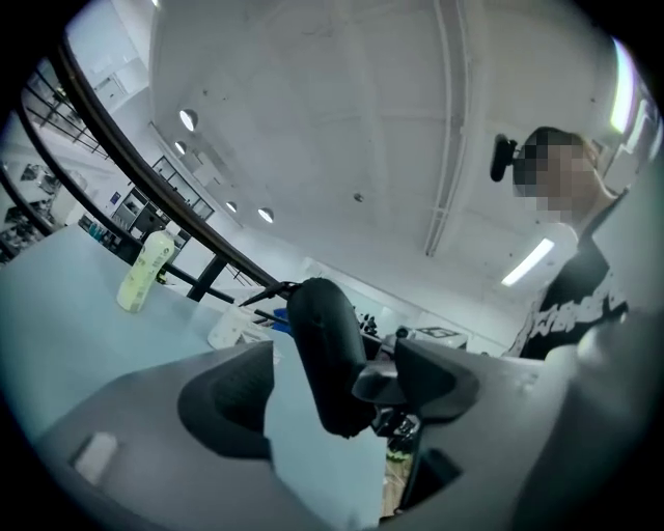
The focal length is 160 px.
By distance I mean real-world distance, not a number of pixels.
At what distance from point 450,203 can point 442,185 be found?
35.7 centimetres

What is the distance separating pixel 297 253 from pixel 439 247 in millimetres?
3962

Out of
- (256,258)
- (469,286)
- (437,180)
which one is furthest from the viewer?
(256,258)

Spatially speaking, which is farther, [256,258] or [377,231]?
[256,258]

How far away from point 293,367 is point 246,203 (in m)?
7.022

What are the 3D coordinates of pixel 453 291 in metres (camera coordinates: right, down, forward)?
(2.567, 0.587, 2.920)

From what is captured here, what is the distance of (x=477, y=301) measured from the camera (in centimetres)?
265.0

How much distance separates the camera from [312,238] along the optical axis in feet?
15.532

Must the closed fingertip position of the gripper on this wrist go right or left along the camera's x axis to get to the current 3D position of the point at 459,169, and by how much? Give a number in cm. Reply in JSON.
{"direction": "right", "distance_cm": 166.4}

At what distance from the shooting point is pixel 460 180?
1743 mm

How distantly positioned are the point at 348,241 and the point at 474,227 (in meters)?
2.974

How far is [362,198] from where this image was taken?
2.609m

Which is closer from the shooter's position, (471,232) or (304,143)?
(471,232)

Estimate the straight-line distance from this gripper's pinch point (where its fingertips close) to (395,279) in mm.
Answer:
3620

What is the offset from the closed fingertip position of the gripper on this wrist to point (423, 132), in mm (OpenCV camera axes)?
(1246, -1958, 1548)

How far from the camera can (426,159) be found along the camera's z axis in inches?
77.61

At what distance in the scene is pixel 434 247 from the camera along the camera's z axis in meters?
3.071

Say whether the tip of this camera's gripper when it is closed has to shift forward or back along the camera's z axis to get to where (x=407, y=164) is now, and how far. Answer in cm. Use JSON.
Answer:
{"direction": "forward", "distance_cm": 214.1}

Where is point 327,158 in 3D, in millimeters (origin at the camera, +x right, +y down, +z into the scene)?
(-188, -2318, 2996)

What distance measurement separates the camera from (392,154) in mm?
2240

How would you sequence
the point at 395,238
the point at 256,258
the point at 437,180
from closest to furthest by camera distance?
the point at 437,180 < the point at 395,238 < the point at 256,258

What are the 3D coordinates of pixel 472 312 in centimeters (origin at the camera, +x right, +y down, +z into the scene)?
(286.6, 100.3, 259.8)

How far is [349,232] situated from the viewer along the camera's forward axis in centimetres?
438.6

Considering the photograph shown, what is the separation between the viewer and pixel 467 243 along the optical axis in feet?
8.480

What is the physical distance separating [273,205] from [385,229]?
424.1 cm

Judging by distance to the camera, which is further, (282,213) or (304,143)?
(282,213)

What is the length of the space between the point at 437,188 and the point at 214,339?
10.551 ft
